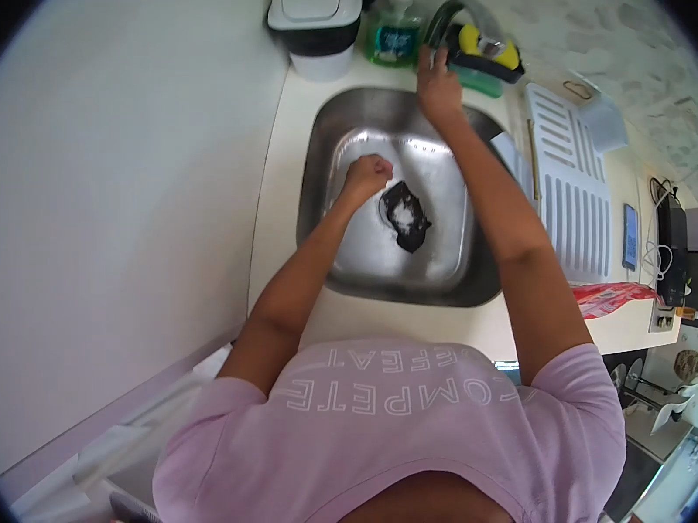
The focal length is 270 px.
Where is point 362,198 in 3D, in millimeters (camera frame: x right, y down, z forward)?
(19, -90, 378)

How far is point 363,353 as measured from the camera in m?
0.24

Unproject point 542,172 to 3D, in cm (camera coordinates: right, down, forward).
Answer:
(33.9, -16.3, 36.4)

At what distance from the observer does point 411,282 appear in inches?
24.70

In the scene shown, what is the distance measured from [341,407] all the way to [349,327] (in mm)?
229

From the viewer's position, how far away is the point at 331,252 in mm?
373

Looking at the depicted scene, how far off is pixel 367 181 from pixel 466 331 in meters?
0.29

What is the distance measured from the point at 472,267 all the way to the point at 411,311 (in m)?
0.25

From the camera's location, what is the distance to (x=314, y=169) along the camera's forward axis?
556 mm

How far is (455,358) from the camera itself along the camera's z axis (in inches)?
8.46

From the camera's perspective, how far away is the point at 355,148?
0.60 m

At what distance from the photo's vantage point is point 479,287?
54.7 centimetres

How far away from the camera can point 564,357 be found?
157 millimetres

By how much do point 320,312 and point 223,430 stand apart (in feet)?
0.89

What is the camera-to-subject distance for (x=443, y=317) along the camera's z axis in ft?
1.33

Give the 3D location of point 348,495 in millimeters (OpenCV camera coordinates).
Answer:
(0, 132, 109)
